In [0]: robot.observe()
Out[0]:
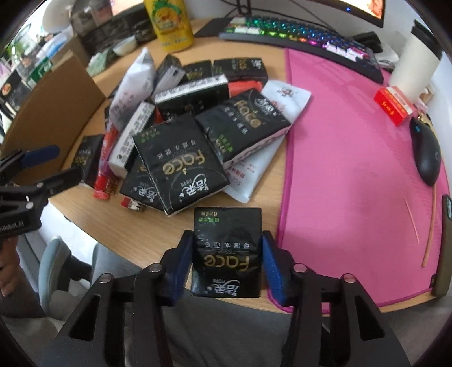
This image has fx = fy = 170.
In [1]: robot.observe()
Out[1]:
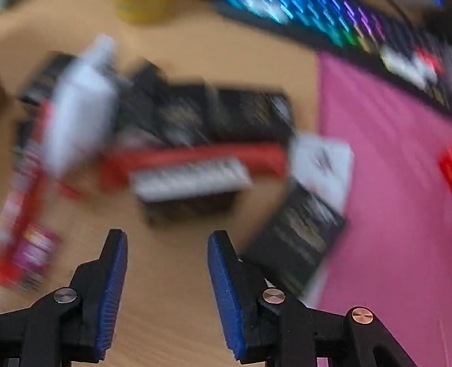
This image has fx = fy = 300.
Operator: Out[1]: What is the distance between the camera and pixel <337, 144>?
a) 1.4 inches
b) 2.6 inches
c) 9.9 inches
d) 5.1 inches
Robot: c)
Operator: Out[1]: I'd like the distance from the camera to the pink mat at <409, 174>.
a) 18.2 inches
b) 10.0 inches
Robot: b)
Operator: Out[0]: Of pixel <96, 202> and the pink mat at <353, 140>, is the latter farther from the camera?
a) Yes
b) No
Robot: b)
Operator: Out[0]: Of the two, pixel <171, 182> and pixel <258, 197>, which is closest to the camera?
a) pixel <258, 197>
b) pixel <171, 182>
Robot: b)
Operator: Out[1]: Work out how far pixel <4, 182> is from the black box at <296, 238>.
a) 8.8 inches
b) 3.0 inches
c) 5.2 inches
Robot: a)
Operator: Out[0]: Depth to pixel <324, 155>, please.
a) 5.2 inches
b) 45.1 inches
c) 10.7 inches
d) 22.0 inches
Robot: a)
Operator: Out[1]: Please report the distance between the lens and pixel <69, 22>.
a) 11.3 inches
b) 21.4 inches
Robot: a)
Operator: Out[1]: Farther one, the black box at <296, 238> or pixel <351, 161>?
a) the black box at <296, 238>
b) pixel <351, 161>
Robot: b)
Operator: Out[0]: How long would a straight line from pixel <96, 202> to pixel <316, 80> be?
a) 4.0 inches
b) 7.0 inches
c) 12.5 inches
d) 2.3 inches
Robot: c)
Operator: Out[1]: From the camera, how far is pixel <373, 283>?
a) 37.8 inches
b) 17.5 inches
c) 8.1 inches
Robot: c)
